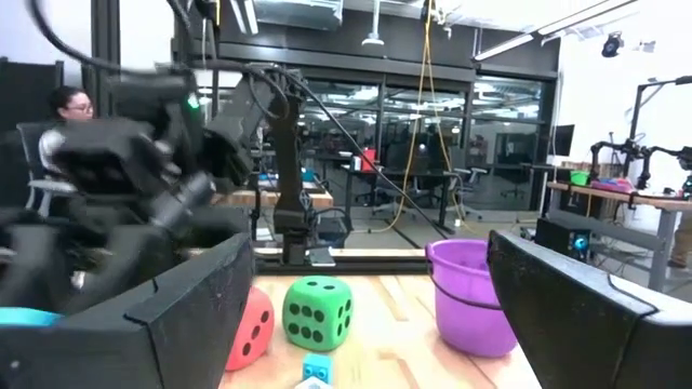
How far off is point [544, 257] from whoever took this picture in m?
around 0.08 m
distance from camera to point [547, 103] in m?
around 5.02 m
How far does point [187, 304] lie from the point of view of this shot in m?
around 0.07 m
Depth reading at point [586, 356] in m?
around 0.07 m
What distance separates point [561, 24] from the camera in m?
around 4.59 m
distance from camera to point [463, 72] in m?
around 4.87 m
